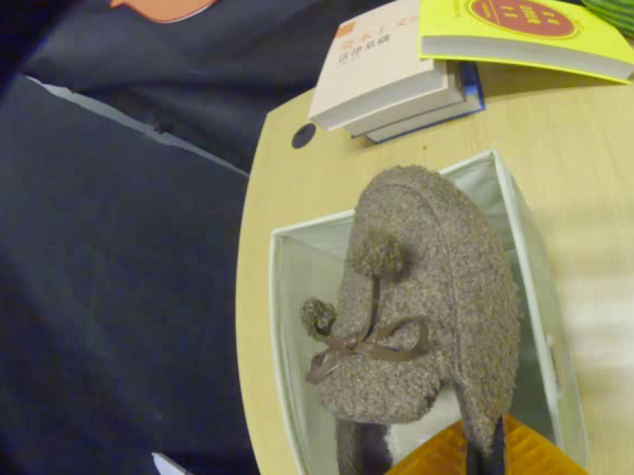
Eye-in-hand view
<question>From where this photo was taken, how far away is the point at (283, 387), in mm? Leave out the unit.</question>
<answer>247</answer>
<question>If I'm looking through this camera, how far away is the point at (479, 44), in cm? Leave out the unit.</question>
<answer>31.1</answer>
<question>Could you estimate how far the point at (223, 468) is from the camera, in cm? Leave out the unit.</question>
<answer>95.3</answer>
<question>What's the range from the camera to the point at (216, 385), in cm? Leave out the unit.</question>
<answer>105.7</answer>
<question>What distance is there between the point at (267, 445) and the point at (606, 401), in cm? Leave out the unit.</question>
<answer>49.1</answer>
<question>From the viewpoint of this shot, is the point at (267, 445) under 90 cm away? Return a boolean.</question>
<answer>true</answer>
